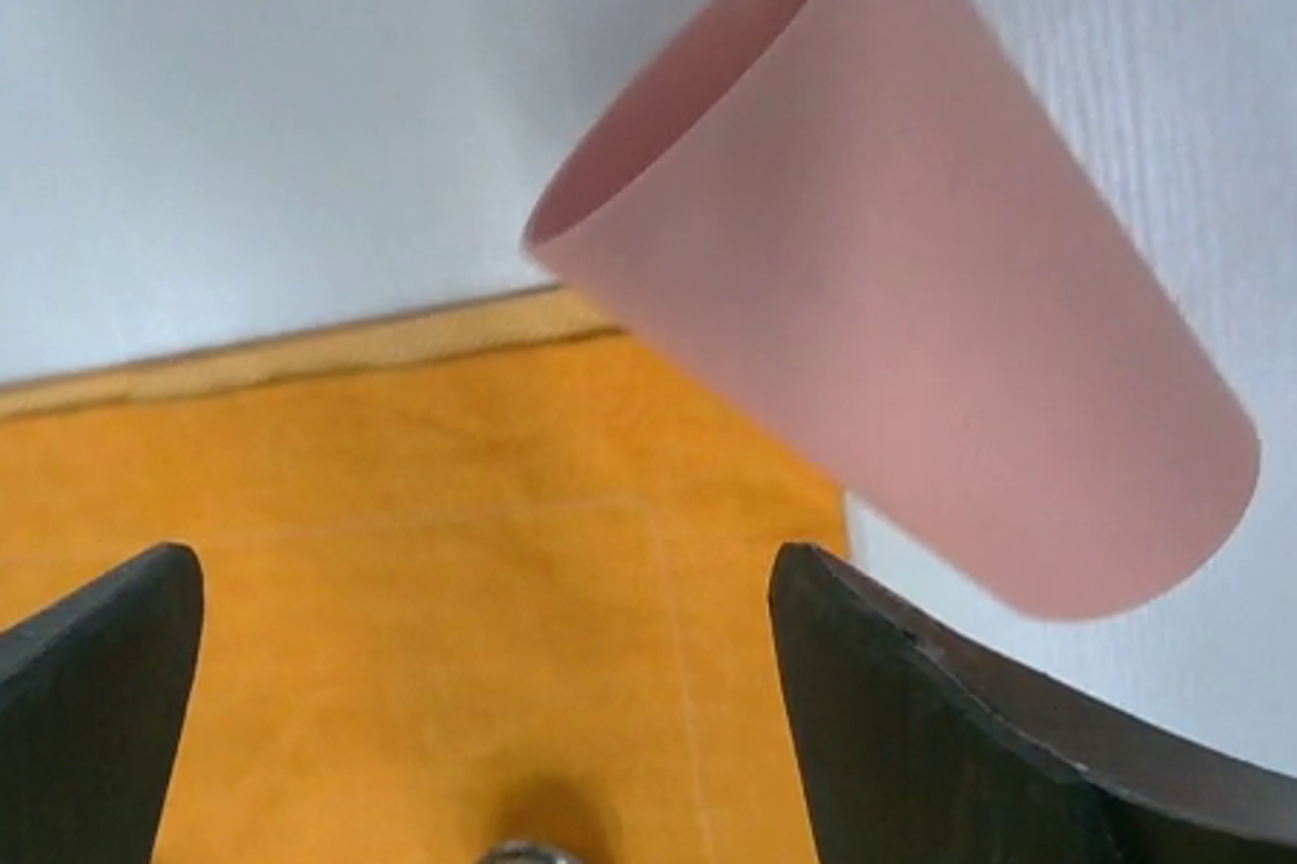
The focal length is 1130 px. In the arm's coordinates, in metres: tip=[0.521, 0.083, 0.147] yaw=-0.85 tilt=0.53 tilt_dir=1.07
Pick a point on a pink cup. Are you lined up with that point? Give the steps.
Pink cup: at (827, 205)
Going straight down, the gripper lands at: (595, 299)
Error right in the picture ≈ 0.043 m
Error up in the picture ≈ 0.040 m
Picture right, in the arm's axes = (cos(yaw), sin(yaw)) = (cos(-0.85), sin(-0.85)) = (0.660, -0.751)
Picture up, in the arm's axes = (-sin(yaw), cos(yaw)) = (0.751, 0.660)
Move = error right * picture right + error up * picture up = 0.043 * (0.660, -0.751) + 0.040 * (0.751, 0.660) = (0.058, -0.006) m
New position = tip + move = (0.521, 0.083) + (0.058, -0.006) = (0.579, 0.077) m
Length of the move = sqrt(0.058^2 + (-0.006)^2) = 0.058 m
Lined up (within 0.02 m)? 0.058 >= 0.02, so no
